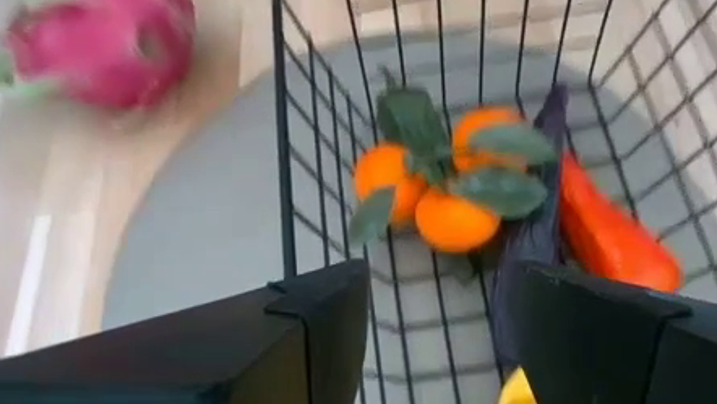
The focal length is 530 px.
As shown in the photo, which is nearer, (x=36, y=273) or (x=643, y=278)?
(x=643, y=278)

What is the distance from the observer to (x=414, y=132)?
0.333m

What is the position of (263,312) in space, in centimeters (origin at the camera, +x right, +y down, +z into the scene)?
(-1.1, 1.3, 6.5)

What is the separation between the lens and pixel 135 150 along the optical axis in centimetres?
41.6

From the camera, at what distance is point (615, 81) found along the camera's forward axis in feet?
1.219

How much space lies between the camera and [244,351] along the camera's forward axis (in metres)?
0.049

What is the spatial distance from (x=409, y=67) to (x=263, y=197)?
0.488ft

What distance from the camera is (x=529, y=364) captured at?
0.098 meters

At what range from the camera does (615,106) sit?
36.1cm

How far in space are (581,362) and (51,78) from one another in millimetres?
393

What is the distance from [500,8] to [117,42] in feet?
0.949

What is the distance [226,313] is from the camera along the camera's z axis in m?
0.064

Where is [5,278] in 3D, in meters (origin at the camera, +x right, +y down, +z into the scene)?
(-0.248, 0.054, 0.385)

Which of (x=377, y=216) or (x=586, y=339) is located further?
(x=377, y=216)

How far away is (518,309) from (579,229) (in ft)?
0.668

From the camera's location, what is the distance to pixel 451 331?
31.7 centimetres

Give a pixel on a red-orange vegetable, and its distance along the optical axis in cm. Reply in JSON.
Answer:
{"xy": [615, 239], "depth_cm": 27.1}

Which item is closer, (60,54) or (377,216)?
(377,216)
